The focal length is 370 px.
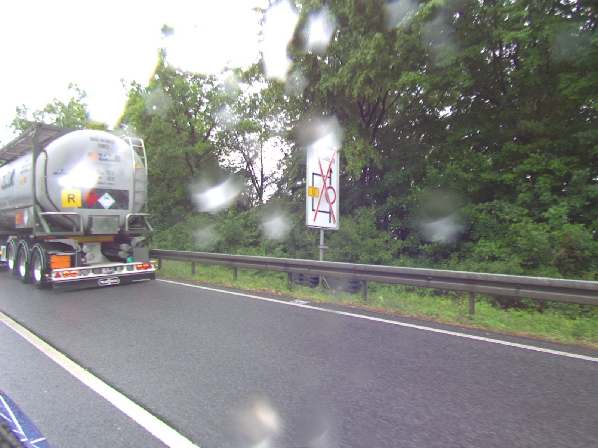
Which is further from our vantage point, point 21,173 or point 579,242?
point 21,173

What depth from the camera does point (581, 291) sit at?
490 cm

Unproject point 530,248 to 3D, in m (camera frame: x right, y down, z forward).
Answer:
(4.96, 0.50, 7.96)

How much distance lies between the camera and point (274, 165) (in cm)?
2790

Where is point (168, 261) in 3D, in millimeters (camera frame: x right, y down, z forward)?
(-3239, 892, 9257)

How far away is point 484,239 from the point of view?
9.29m

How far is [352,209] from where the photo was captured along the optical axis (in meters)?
11.6

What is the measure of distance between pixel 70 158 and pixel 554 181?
1023cm

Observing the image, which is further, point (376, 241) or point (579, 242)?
point (376, 241)

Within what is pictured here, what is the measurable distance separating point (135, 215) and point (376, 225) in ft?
19.8

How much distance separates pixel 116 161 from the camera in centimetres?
834

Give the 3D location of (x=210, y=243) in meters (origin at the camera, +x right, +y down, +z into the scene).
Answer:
(-3.15, 0.68, 13.37)

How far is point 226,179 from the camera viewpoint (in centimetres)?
2261

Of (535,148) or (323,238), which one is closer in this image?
(535,148)

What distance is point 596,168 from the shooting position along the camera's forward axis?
25.5ft

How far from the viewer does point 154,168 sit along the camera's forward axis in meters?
9.01

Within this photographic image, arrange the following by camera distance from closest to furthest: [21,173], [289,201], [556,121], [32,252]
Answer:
[556,121] → [32,252] → [21,173] → [289,201]

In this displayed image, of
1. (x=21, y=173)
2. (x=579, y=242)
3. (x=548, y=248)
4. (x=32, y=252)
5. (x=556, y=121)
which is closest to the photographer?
(x=548, y=248)

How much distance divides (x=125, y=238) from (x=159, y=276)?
1.37 metres

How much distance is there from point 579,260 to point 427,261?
3.09 m

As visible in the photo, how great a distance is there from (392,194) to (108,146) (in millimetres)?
7152

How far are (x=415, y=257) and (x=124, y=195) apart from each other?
7727mm

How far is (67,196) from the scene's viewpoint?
7837 mm
